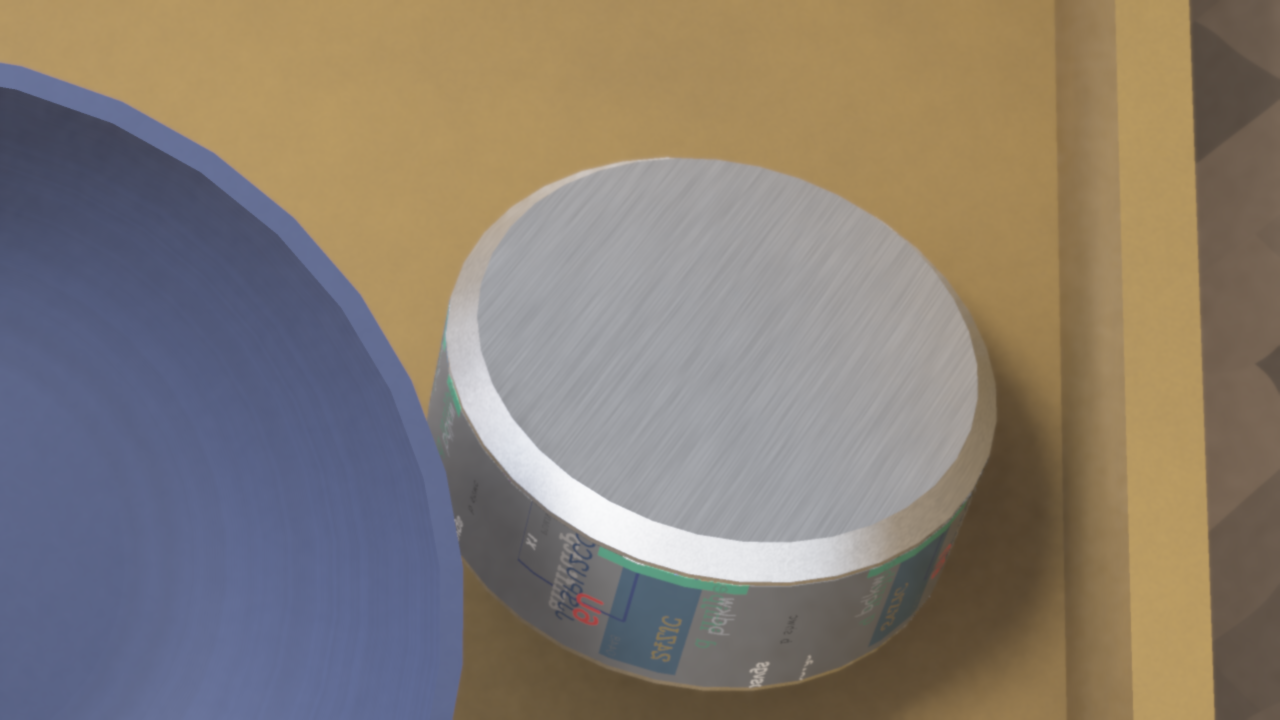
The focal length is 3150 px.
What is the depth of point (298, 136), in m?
0.541
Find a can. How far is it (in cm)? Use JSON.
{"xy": [708, 422], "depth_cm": 46.4}
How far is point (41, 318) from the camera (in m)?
0.433
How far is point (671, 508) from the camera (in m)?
0.452
